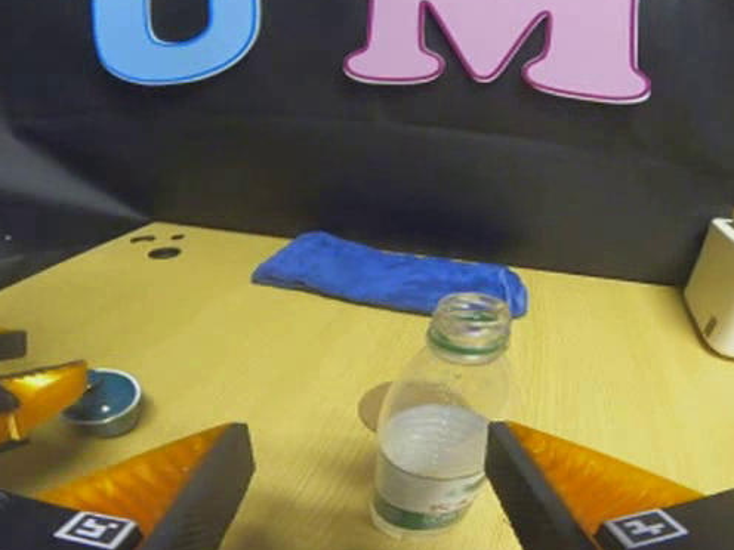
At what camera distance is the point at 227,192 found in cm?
78.5

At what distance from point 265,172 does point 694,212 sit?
0.660m

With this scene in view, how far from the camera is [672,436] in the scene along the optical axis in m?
0.368

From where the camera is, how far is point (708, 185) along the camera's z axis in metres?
0.565

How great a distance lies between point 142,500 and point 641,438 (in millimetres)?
427

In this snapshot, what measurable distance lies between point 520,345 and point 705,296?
300 millimetres

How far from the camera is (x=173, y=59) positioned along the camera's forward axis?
0.647m

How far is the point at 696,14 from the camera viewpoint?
43.5 cm

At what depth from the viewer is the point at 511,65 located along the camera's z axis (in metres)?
0.564

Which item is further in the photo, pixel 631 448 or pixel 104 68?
pixel 104 68

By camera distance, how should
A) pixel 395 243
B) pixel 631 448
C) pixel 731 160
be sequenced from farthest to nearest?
pixel 395 243
pixel 731 160
pixel 631 448

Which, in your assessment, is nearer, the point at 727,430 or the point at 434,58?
the point at 727,430

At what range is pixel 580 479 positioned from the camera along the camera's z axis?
0.100m

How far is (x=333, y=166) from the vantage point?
71.3cm

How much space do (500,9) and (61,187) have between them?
2.635 ft

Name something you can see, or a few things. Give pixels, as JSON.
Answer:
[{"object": "teacup", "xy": [102, 401]}, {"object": "clear water bottle", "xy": [440, 416]}]

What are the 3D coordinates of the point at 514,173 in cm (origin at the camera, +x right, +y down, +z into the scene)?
(20.7, -16.3, 65.0)

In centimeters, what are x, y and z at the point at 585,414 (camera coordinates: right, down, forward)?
(20.8, 14.7, 41.1)
